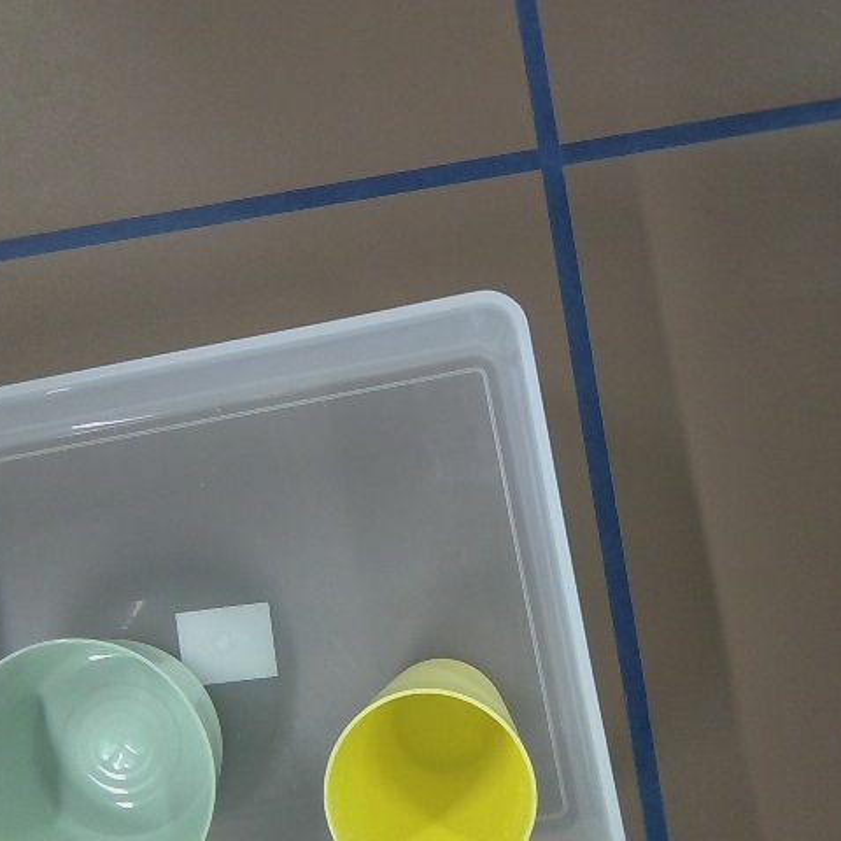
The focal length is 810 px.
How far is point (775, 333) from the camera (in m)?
0.375
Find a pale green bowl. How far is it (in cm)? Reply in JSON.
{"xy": [77, 763], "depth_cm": 38.7}
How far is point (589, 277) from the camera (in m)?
0.382
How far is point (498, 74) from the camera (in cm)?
38.6
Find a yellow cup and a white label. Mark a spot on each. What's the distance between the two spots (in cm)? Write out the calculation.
Yellow cup: pixel (430, 763), depth ≈ 37.0 cm
White label: pixel (226, 638), depth ≈ 38.8 cm
Difference in the image plane ≈ 11.0 cm
Depth difference = 38.8 - 37.0 = 1.8 cm
Straight-line distance = √(difference in the image plane² + depth difference²) = √(11.0² + 1.8²) = 11.1 cm
